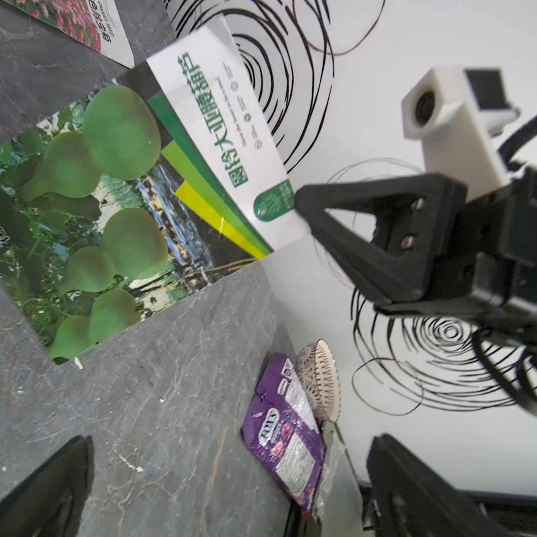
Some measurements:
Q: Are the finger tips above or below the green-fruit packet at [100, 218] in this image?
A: The finger tips appear below the green-fruit packet at [100, 218] in the image.
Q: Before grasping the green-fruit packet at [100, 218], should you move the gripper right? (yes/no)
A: no
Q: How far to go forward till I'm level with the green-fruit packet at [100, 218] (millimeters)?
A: To be level with the green-fruit packet at [100, 218], the gripper must still advance 95 millimetres.
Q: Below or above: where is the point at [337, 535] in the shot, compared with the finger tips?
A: In the shot, the point at [337, 535] is below the finger tips.
